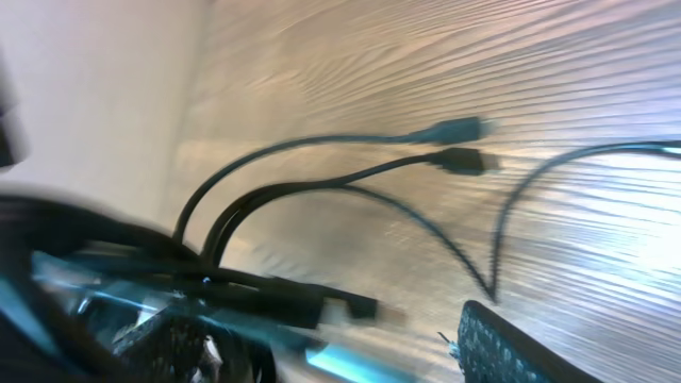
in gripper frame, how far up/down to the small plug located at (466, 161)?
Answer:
down 1.4 inches
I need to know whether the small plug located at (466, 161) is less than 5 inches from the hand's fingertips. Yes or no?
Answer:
no
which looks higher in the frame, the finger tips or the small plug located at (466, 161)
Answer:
the small plug located at (466, 161)
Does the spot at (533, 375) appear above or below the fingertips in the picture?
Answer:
below
